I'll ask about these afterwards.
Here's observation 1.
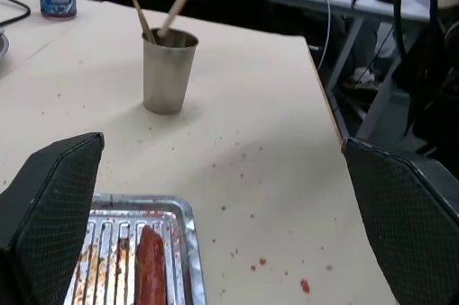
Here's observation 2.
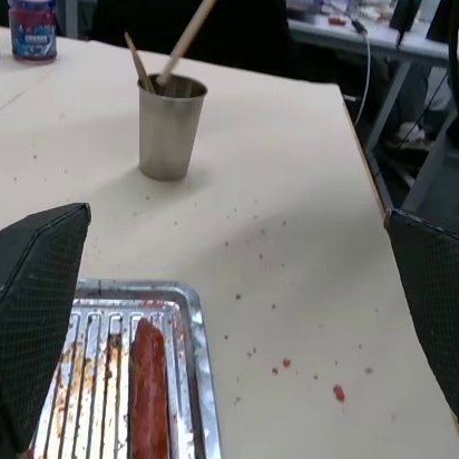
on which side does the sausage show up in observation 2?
left

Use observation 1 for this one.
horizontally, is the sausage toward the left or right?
left

